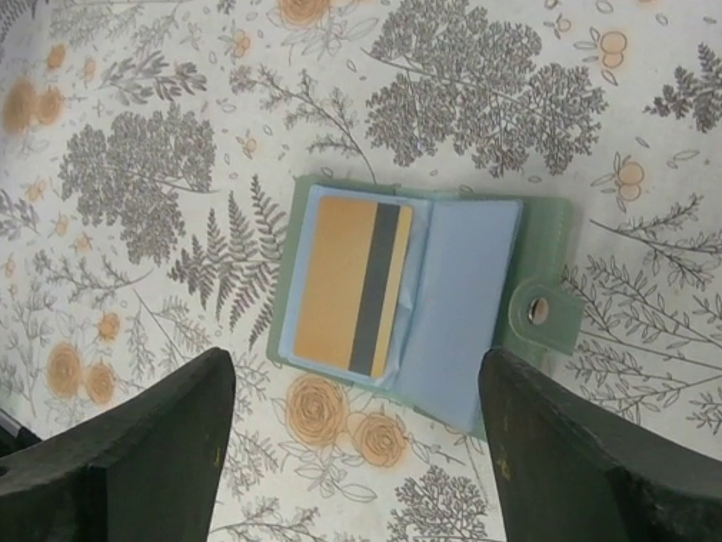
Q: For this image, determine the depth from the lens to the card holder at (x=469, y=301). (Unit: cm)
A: 27.4 cm
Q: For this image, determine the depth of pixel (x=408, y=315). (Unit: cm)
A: 29.6 cm
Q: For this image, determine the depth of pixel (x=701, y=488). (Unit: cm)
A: 6.5 cm
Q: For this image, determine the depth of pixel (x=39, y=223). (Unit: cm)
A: 46.6 cm
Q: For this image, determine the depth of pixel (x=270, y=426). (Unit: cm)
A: 34.3 cm
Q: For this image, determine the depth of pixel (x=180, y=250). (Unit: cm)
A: 39.0 cm
